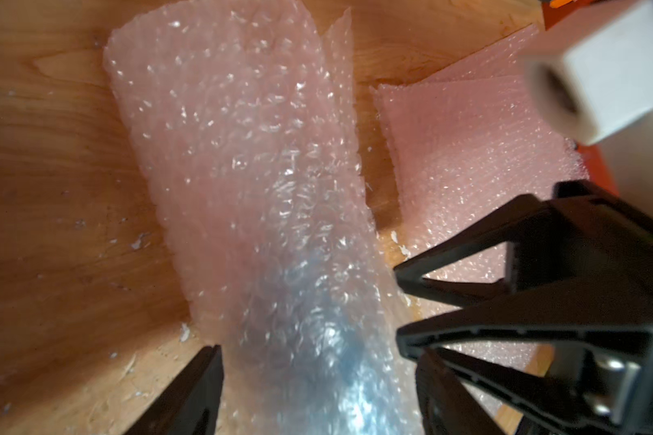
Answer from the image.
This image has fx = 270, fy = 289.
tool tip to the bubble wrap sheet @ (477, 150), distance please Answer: 268 mm
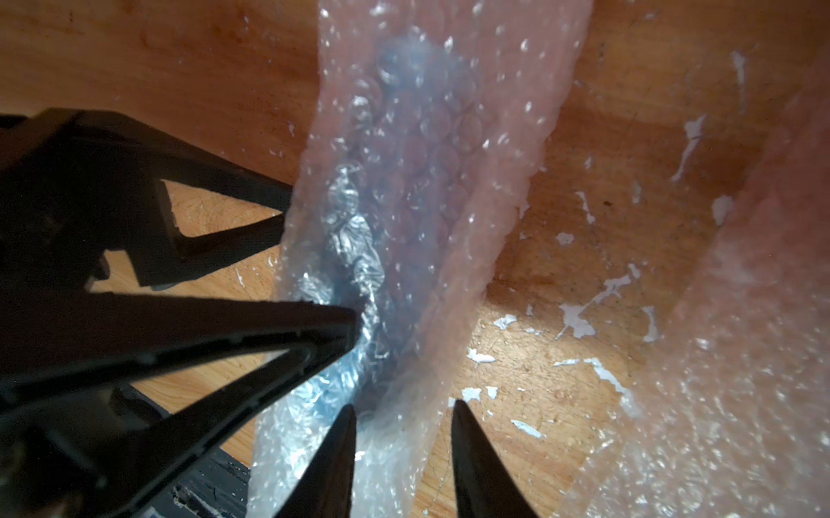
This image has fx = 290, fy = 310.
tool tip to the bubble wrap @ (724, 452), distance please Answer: 132 mm
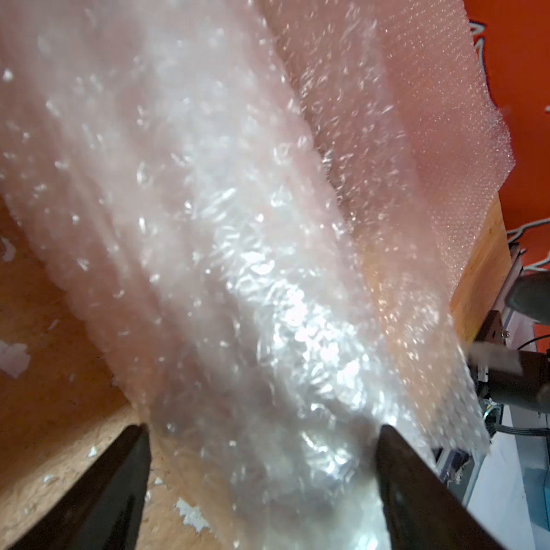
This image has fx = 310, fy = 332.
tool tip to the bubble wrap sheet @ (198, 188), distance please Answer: 73 mm
